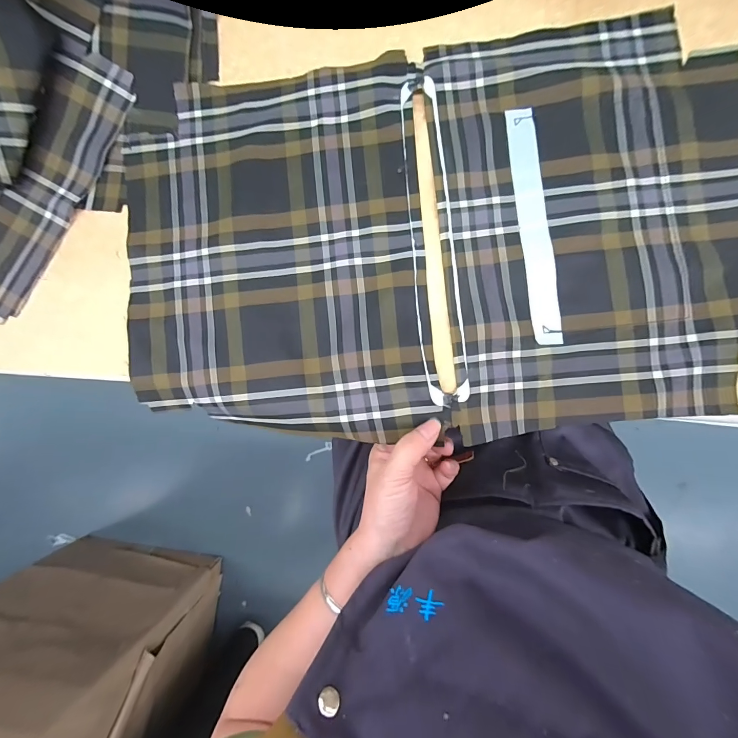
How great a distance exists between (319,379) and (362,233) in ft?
0.453

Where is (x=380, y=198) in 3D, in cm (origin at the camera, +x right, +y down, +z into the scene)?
(1.0, -15.6, 30.8)

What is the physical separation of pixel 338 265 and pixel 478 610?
10.82 inches

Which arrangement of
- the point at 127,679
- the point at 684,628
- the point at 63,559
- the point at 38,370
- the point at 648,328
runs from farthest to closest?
the point at 63,559
the point at 127,679
the point at 38,370
the point at 648,328
the point at 684,628

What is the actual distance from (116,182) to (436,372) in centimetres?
35.7

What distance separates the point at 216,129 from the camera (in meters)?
0.322

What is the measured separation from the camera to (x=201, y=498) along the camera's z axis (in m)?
1.520

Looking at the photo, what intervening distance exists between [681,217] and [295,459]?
1.670m

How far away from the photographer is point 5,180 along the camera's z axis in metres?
0.320

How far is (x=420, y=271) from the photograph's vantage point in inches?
11.77

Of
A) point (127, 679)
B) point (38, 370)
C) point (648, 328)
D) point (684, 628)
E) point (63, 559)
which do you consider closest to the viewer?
point (684, 628)

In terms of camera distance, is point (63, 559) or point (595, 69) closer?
point (595, 69)

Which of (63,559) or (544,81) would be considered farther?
(63,559)

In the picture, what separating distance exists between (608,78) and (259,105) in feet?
1.028

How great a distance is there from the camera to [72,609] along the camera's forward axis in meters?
0.808

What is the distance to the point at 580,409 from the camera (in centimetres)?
28.3

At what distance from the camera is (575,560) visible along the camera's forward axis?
0.649 feet

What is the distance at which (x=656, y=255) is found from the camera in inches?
11.15

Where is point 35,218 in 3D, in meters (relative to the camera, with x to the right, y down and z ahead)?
(-0.329, -0.148, 0.332)

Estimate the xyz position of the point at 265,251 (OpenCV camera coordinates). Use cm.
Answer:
(-9.6, -10.8, 31.1)

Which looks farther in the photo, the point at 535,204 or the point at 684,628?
the point at 535,204

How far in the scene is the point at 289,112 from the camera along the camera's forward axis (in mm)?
316

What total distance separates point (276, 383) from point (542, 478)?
0.266m
